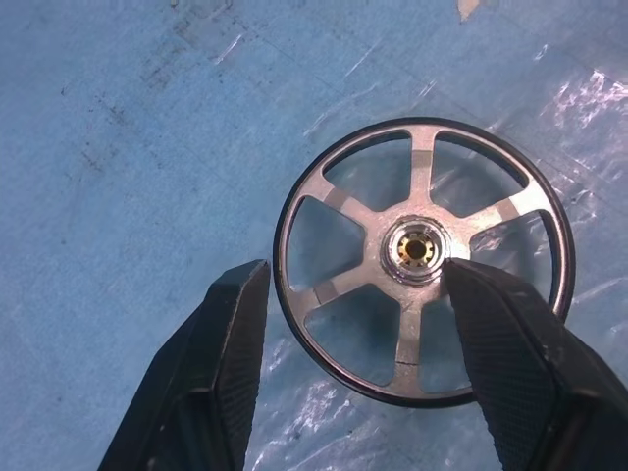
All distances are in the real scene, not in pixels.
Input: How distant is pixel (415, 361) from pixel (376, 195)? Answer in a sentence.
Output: It's about 0.06m.
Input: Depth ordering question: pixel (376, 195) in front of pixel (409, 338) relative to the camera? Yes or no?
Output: no
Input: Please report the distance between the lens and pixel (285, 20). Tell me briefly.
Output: 0.17m, roughly.
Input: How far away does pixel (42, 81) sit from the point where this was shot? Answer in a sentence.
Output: The depth is 0.20m.
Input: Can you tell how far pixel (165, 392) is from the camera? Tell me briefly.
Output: About 0.06m from the camera.
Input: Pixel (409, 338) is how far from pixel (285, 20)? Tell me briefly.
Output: Estimated: 0.14m.
